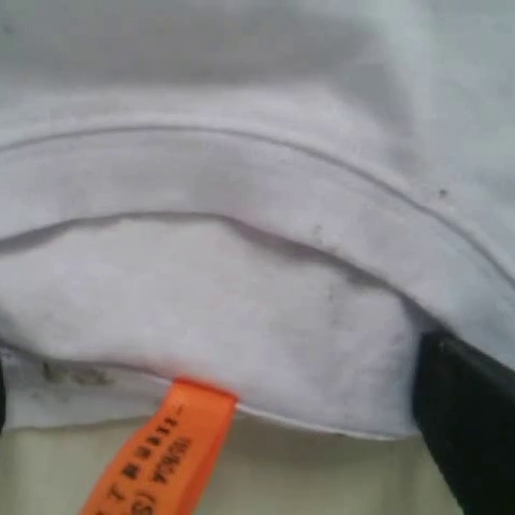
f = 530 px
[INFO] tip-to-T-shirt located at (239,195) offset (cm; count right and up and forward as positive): [+0.6, +4.1, +0.4]
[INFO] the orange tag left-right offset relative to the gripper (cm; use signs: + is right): -0.5
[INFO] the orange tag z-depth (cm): 9.5
